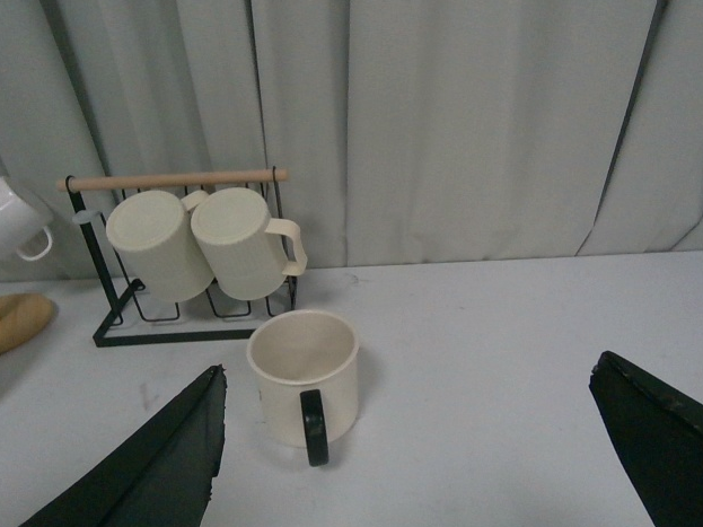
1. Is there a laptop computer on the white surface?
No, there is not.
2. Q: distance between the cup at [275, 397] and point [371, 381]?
About 0.129 metres
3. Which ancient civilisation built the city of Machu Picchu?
Machu Picchu was built by the Inca civilisation.
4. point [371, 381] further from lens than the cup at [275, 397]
Yep
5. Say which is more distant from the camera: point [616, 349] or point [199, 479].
Point [616, 349]
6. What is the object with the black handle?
It is a cream-coloured mug.
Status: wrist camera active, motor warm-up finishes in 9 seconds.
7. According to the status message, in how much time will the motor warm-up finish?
In 9 seconds.
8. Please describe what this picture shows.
The picture shows several pale mugs, some hanging on a dark wire rack with a wooden bar, on a white surface before a light grey curtain, with dark gripper fingers at the lower edges.
